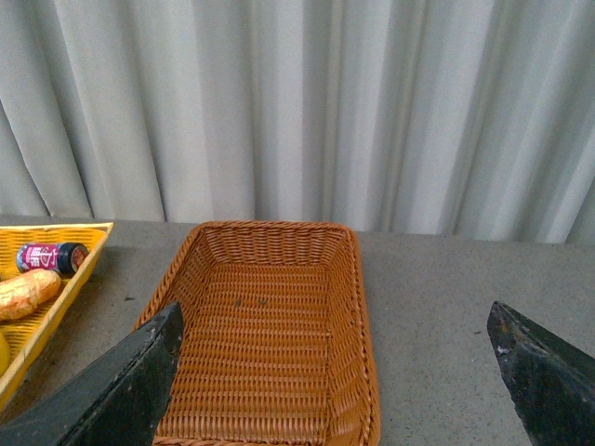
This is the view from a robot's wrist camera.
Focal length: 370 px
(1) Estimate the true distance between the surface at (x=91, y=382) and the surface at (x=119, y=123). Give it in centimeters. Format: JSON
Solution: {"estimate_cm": 61.0}
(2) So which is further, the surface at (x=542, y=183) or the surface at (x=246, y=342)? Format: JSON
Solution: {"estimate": "surface at (x=542, y=183)"}
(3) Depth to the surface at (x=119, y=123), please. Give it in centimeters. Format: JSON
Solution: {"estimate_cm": 59.1}
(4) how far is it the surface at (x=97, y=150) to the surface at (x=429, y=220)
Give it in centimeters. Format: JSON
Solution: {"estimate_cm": 59.5}
